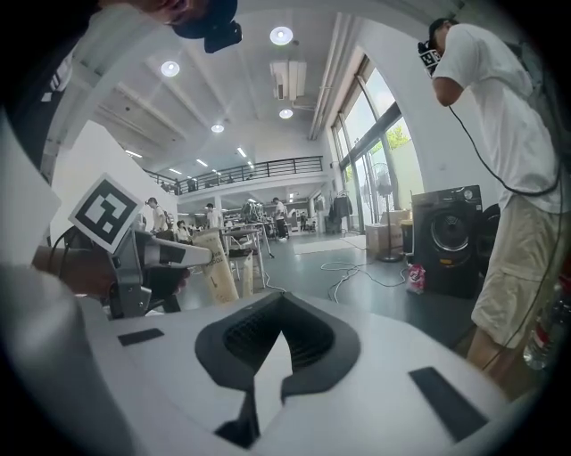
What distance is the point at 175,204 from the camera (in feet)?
14.513

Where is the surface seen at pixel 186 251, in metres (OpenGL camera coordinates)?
(-0.127, -0.032, -0.152)

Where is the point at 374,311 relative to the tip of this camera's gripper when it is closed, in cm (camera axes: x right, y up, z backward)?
(69.2, -59.1, -71.1)

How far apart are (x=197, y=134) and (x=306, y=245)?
729.8 centimetres

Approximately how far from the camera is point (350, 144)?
363.7 centimetres

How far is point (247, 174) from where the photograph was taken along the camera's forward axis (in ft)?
19.729

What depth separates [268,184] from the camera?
5.660 metres

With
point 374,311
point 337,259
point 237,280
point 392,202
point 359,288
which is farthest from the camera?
point 392,202

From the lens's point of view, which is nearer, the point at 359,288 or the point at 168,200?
the point at 359,288

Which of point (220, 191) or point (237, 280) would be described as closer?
point (237, 280)

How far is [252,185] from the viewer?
571.9 centimetres

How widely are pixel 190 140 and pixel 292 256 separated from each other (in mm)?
7553

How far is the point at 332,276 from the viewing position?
155.6 centimetres

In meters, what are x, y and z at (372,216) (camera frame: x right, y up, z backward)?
(2.358, 0.270, -3.234)

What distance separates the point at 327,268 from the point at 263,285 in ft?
3.046

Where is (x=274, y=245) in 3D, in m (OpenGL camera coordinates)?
(-0.301, -0.559, -4.044)

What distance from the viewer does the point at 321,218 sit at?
5649 mm

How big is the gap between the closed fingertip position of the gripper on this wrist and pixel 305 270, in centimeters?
188.0

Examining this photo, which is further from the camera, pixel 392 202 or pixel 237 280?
pixel 392 202

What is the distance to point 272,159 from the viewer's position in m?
5.738

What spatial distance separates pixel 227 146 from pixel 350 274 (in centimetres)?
732.3

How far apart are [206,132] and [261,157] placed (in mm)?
3169

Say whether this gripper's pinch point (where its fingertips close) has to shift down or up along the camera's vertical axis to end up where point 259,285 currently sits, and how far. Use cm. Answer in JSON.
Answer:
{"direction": "down", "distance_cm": 65.4}

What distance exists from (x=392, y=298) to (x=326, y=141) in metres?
5.639

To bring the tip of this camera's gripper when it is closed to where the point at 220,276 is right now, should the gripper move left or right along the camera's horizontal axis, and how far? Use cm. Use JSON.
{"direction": "left", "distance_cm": 9.8}

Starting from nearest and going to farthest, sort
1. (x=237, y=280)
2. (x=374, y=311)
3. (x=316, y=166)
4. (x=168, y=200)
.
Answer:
1. (x=374, y=311)
2. (x=237, y=280)
3. (x=168, y=200)
4. (x=316, y=166)

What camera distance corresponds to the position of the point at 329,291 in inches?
48.43
